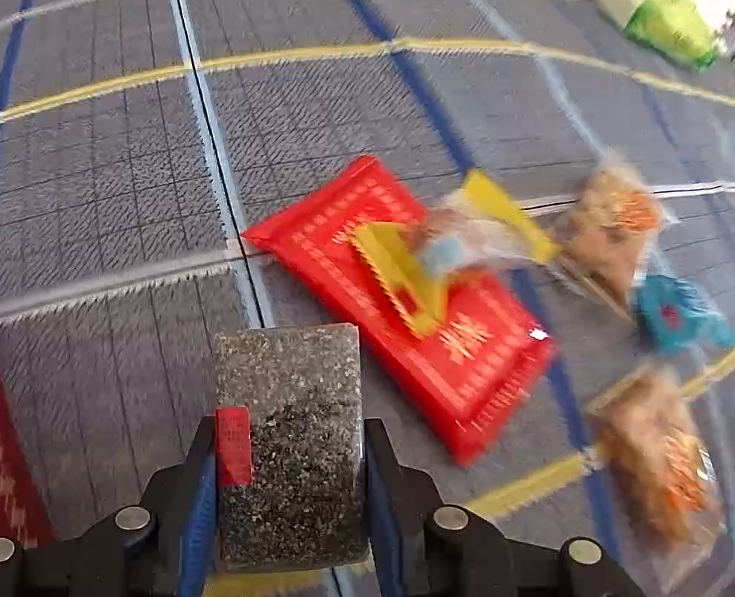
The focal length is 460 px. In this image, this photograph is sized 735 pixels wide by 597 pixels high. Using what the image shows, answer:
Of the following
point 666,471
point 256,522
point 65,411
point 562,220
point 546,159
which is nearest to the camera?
point 256,522

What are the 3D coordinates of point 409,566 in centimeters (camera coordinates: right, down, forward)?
(0.9, 4.5, 6.8)

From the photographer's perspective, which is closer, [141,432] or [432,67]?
[141,432]

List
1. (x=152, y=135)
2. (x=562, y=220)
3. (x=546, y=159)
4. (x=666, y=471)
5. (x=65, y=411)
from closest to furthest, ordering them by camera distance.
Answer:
(x=65, y=411) → (x=666, y=471) → (x=152, y=135) → (x=562, y=220) → (x=546, y=159)

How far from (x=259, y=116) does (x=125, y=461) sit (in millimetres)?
150

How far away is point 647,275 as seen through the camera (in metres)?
0.189

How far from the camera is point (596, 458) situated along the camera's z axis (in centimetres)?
16.0

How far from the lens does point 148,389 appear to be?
0.133 meters

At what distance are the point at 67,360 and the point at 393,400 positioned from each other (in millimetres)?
112

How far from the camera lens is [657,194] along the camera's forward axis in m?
0.236

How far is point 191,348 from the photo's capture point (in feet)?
0.465

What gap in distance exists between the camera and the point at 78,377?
12.8cm

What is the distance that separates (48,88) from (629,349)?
0.305m

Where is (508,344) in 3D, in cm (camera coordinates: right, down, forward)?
(5.0, 1.5, 15.5)

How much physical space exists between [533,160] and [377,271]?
0.404ft

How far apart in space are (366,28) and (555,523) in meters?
0.259

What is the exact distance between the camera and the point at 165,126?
17.3cm

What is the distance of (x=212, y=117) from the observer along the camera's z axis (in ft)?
0.594

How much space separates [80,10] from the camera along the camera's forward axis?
200 millimetres

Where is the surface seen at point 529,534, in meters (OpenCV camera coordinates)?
(0.061, 0.083, 0.143)

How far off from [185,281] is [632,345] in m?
0.191

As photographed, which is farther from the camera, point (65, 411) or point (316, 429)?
point (65, 411)

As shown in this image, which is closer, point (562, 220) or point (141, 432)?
point (141, 432)
